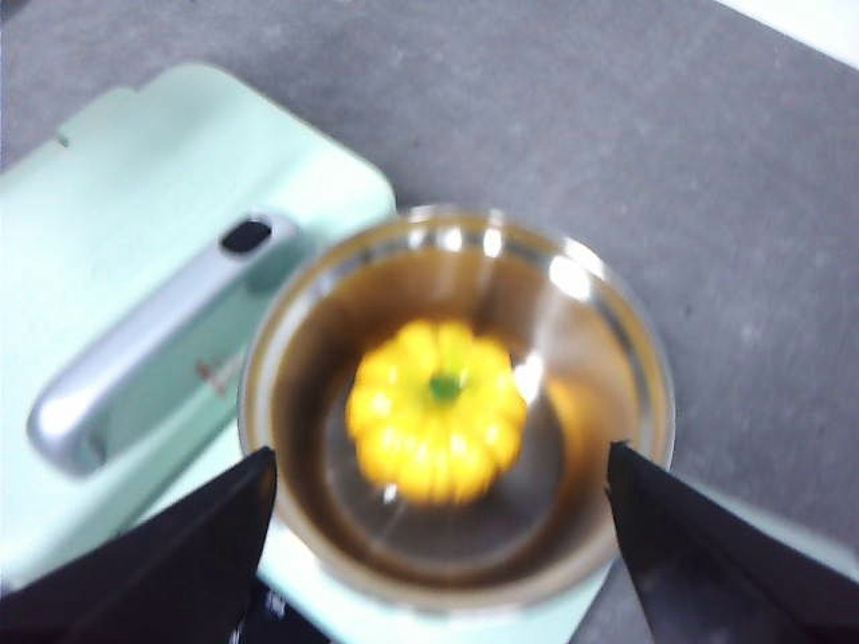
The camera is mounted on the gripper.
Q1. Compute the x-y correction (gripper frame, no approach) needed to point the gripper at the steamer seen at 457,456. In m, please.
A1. right 0.006 metres / down 0.069 metres

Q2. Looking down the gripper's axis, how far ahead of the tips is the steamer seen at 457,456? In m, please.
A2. 0.105 metres

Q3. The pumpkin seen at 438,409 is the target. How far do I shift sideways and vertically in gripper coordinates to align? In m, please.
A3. left 0.002 metres / down 0.053 metres

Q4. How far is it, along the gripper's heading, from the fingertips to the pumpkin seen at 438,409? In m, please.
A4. 0.116 metres

